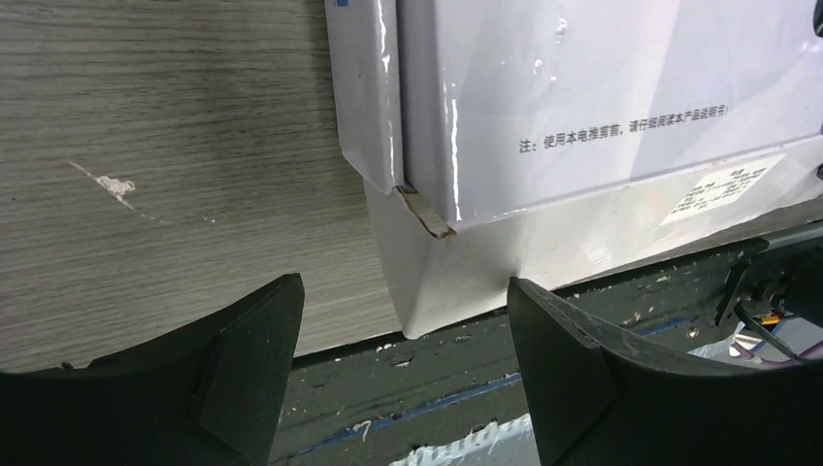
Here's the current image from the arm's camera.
* **fingertip plane to the box near (607, 123):** 26 millimetres
* **end effector lateral offset to the box near (607, 123):** right by 63 millimetres
